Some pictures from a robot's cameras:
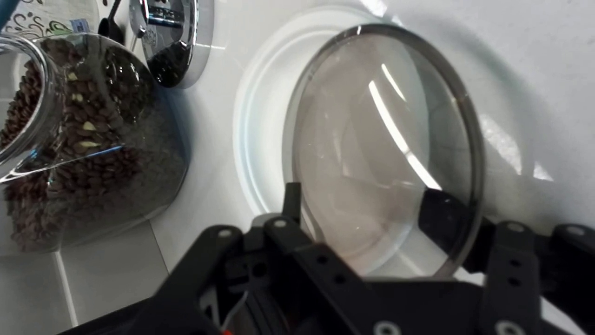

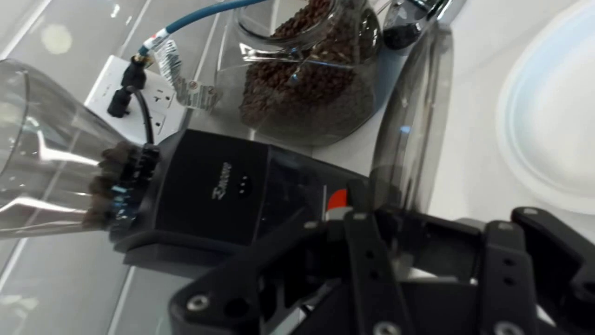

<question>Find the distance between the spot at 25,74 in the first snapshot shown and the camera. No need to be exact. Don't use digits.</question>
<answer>three hundred thirty-seven millimetres</answer>
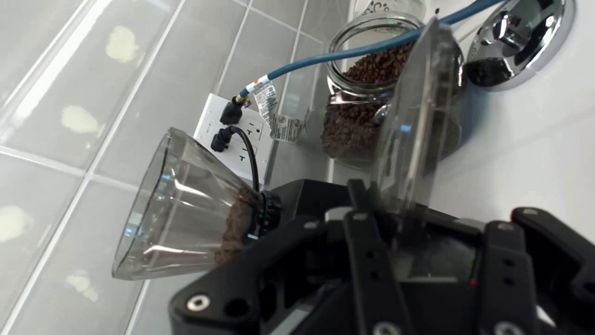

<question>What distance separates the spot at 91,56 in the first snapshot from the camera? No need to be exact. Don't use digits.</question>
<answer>three hundred four millimetres</answer>
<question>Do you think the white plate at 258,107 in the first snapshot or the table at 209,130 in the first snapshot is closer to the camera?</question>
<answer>the white plate</answer>
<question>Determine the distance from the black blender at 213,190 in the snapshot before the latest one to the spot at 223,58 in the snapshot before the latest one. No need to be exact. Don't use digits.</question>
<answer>two hundred twenty-four millimetres</answer>
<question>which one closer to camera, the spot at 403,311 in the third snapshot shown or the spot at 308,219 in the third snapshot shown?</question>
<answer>the spot at 403,311 in the third snapshot shown</answer>
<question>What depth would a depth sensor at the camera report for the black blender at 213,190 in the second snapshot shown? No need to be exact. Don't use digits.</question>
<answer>two hundred forty-two millimetres</answer>
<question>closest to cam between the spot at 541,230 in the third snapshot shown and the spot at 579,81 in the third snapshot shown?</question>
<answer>the spot at 541,230 in the third snapshot shown</answer>
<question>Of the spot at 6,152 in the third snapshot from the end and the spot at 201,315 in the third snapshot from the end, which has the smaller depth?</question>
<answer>the spot at 201,315 in the third snapshot from the end</answer>
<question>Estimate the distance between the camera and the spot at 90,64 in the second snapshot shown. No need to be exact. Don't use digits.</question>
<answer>four hundred forty-four millimetres</answer>
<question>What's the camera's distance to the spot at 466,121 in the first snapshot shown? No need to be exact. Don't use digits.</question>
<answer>one hundred forty-six millimetres</answer>
